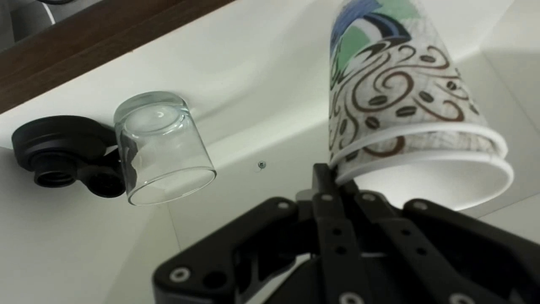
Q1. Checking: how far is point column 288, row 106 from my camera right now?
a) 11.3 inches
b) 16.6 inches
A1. b

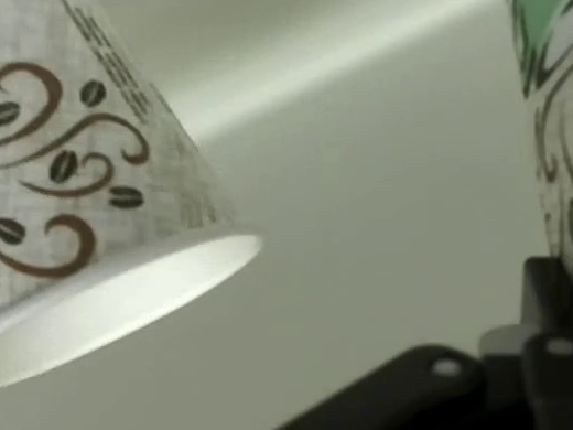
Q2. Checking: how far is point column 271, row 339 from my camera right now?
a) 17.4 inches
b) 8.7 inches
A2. a

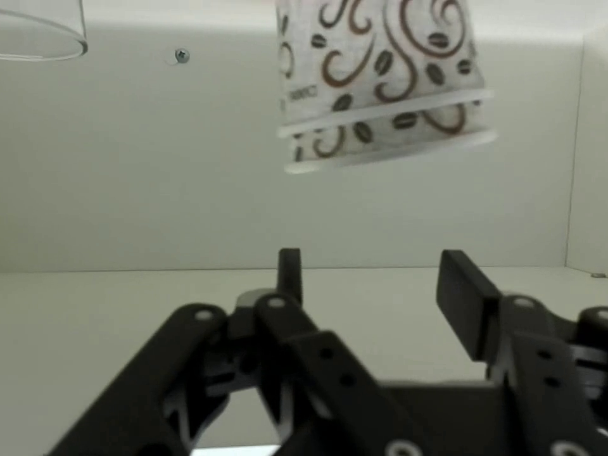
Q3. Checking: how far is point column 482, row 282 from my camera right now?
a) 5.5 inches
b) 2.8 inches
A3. a

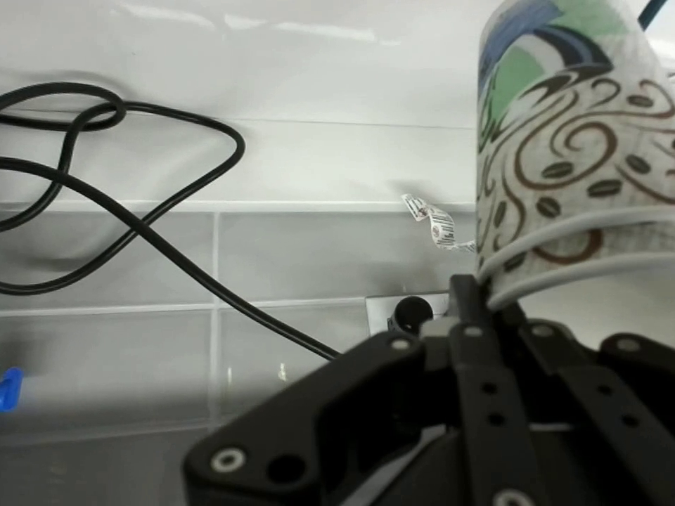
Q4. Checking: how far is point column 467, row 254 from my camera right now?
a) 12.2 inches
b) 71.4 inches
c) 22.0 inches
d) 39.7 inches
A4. c

